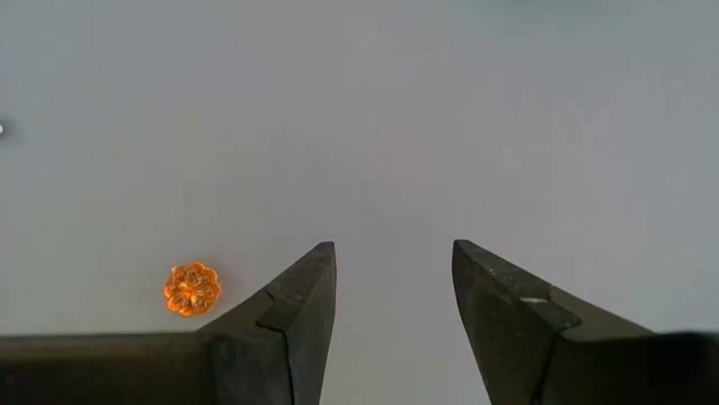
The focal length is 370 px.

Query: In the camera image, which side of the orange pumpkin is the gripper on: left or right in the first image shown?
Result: Right.
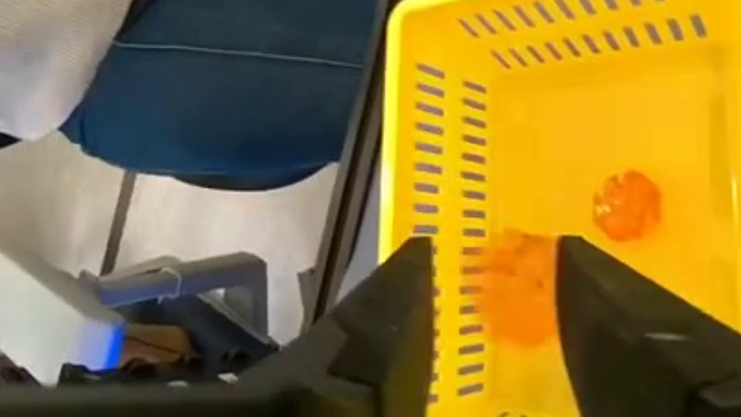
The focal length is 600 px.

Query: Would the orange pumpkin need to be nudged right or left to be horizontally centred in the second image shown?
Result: Left.
